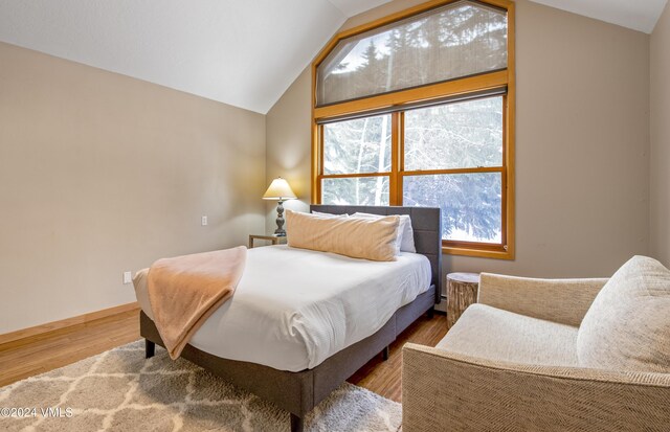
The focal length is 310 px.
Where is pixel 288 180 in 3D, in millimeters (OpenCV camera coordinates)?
(-649, -496, 4387)

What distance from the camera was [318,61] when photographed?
406 cm

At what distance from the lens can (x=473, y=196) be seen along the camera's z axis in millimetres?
3043

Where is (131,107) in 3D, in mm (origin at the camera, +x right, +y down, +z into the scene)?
(-2069, -1106, 3199)

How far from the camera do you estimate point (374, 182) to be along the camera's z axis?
369 cm

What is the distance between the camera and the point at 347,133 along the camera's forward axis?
12.8ft

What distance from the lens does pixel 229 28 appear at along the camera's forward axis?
3191 millimetres

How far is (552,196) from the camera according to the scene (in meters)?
2.62

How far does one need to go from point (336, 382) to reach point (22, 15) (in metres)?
3.42

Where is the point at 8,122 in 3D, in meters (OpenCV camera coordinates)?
(-2.58, -0.74, 2.49)

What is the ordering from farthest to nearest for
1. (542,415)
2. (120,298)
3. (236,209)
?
(236,209) → (120,298) → (542,415)

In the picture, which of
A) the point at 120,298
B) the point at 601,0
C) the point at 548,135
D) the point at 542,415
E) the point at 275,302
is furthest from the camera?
the point at 120,298

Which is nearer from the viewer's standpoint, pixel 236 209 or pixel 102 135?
pixel 102 135

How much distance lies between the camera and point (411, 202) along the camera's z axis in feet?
11.2

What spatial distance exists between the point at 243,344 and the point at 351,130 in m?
2.97

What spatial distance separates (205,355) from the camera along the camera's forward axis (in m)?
1.76

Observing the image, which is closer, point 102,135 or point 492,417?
point 492,417

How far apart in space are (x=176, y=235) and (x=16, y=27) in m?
2.15

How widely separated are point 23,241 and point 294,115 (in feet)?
10.1

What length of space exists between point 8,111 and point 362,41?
341cm

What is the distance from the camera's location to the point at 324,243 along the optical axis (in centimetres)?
291

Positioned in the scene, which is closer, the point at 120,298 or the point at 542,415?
the point at 542,415

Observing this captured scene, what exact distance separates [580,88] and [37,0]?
4189mm
